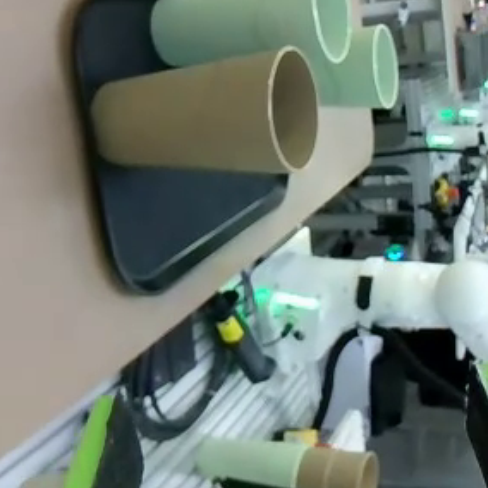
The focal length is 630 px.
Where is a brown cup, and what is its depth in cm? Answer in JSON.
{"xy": [208, 109], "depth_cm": 40.8}
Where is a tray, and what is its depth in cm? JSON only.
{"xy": [186, 224], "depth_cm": 58.4}
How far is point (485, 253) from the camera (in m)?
2.501
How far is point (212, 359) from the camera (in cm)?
88.9
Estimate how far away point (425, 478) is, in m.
3.726
